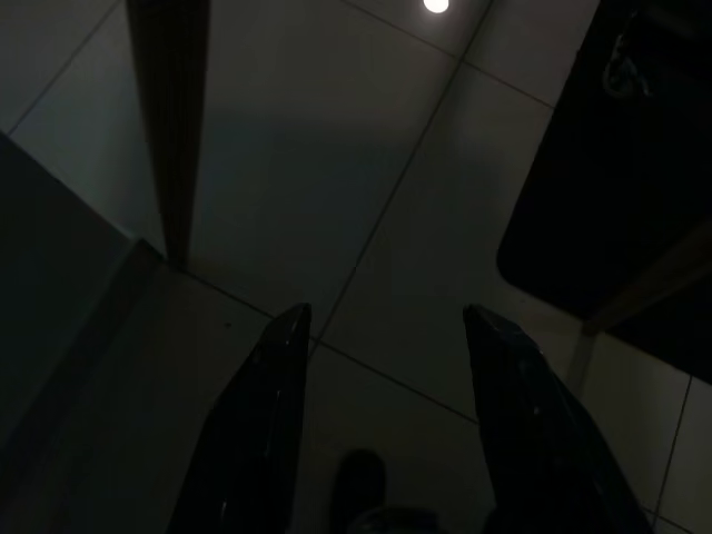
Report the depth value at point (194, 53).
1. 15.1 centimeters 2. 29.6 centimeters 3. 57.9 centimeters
2
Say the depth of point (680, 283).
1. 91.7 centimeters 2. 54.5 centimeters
2
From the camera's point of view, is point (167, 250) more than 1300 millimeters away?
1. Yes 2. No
2
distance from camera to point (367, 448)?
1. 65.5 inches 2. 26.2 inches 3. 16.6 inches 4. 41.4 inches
2
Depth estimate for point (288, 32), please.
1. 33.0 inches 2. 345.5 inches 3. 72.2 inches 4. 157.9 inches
1
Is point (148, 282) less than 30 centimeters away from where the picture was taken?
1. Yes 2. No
2
